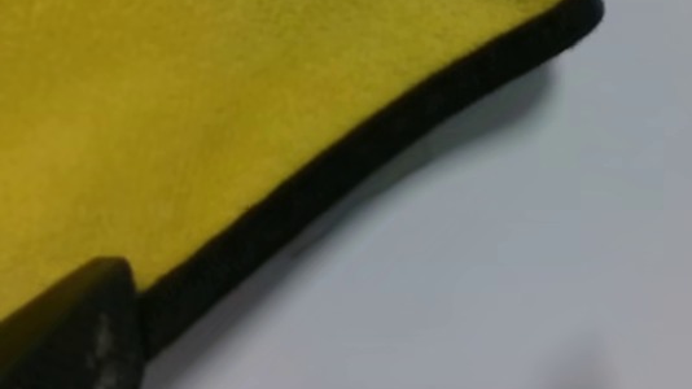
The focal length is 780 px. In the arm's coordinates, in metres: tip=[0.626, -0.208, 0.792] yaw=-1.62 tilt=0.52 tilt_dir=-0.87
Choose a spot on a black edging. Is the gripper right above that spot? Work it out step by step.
Black edging: pixel (191, 288)
Spot straight below the gripper: (338, 243)
Error right in the image ~ -0.033 m
Error up in the image ~ -0.002 m
Image right, in the arm's axes = (cos(yaw), sin(yaw)) = (cos(-1.62), sin(-1.62)) = (-0.049, -0.999)
Image up, in the arm's axes = (-sin(yaw), cos(yaw)) = (0.999, -0.049)
Move = error right * image right + error up * image up = -0.033 * (-0.049, -0.999) + (-0.002) * (0.999, -0.049) = (0.000, 0.033) m
Target = tip + move = (0.626, -0.208) + (0.000, 0.033) = (0.626, -0.175) m
Length of the move = sqrt(0.000**2 + 0.033**2) = 0.033 m
Lined up (within 0.02 m)? 0.033 >= 0.02, so no
